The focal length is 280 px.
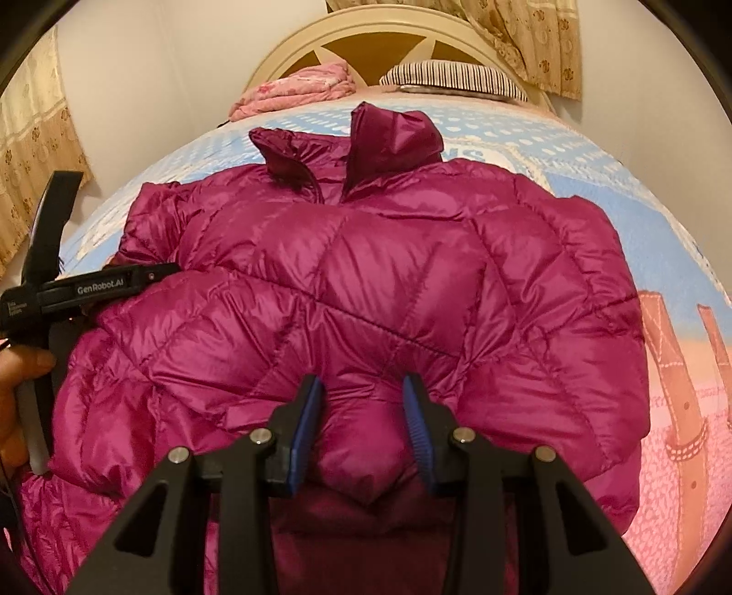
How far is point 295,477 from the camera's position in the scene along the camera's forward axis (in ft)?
0.22

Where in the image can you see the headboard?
(389, 36)

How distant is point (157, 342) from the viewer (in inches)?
4.67

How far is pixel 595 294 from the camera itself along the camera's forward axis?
10.8 centimetres

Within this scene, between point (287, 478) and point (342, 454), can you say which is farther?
point (342, 454)

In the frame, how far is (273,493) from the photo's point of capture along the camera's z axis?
6.3 cm

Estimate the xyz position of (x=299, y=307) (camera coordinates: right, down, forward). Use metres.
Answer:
(-0.026, -0.002, 0.124)

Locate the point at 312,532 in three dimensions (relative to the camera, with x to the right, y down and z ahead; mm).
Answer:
(-17, 82, 80)

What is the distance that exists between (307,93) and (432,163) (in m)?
1.09

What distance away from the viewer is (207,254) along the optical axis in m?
0.16

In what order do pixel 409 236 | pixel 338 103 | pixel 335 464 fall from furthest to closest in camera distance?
pixel 338 103 → pixel 409 236 → pixel 335 464

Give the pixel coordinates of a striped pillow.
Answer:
[452, 77]

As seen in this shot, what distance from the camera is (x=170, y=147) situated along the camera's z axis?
55.94 inches

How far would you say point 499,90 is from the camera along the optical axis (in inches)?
30.52

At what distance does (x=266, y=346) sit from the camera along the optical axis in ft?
0.39

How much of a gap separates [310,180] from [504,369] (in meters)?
0.21

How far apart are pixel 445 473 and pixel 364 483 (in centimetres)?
3.4

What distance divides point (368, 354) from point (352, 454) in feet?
0.14

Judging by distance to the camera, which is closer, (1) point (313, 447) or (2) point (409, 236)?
(1) point (313, 447)
